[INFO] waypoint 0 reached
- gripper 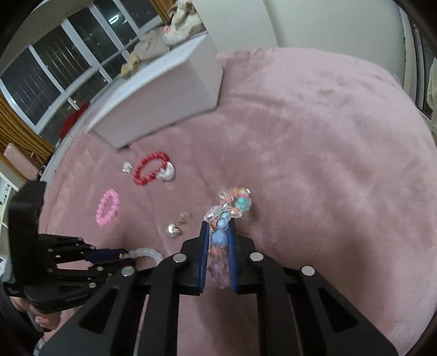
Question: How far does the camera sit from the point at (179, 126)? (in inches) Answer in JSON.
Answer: {"estimate_in": 10.5}

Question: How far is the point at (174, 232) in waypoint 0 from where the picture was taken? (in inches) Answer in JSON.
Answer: {"estimate_in": 6.5}

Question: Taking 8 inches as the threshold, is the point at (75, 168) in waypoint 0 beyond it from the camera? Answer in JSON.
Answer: {"estimate": true}

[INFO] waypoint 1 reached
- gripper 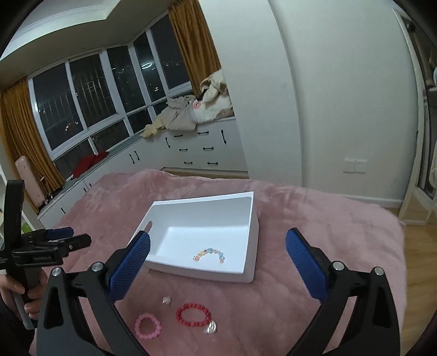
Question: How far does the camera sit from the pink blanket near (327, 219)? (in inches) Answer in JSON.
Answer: {"estimate_in": 13.5}

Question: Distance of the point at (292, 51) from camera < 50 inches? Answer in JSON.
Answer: {"estimate": true}

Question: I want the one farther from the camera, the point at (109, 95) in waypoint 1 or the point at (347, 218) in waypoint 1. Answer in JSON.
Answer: {"estimate": "point at (109, 95) in waypoint 1"}

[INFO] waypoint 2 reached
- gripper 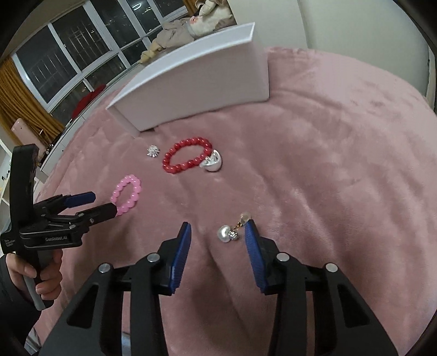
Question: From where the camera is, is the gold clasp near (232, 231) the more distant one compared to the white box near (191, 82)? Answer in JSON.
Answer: {"estimate": false}

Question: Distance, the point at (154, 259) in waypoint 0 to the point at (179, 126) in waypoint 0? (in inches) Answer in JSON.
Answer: {"estimate_in": 8.2}

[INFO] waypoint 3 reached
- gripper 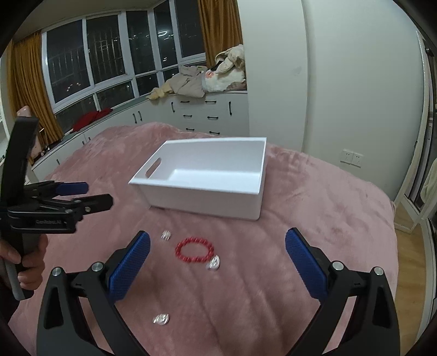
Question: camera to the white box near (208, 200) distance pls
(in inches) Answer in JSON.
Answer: {"estimate_in": 12.6}

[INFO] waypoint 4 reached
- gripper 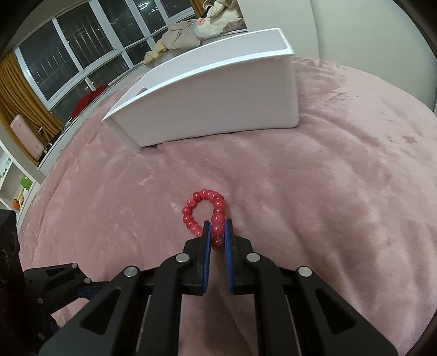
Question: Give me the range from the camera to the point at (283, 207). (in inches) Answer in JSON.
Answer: {"estimate_in": 5.3}

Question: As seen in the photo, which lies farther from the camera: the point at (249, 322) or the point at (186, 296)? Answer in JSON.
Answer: {"estimate": "point at (186, 296)"}

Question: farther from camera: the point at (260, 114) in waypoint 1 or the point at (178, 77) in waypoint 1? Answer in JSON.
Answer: {"estimate": "point at (178, 77) in waypoint 1"}

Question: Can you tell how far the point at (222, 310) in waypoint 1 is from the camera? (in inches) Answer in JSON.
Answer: {"estimate_in": 9.9}

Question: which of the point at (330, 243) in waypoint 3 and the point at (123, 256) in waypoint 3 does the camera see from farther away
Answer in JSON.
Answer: {"estimate": "point at (330, 243) in waypoint 3"}

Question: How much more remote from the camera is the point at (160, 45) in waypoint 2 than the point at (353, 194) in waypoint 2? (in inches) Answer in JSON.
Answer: {"estimate_in": 43.8}

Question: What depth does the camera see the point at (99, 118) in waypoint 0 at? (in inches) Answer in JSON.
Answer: {"estimate_in": 9.9}

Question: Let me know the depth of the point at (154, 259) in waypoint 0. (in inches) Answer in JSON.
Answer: {"estimate_in": 6.4}

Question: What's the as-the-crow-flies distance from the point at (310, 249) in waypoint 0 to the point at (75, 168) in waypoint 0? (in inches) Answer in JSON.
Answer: {"estimate_in": 25.3}

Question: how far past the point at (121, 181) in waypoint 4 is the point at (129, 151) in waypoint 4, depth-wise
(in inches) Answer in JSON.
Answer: {"estimate_in": 1.9}

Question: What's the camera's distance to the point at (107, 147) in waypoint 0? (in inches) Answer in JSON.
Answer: {"estimate_in": 13.3}

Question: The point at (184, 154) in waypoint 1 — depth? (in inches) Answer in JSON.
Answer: {"estimate_in": 74.4}

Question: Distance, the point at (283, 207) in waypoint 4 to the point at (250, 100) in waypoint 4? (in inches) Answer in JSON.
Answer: {"estimate_in": 4.5}

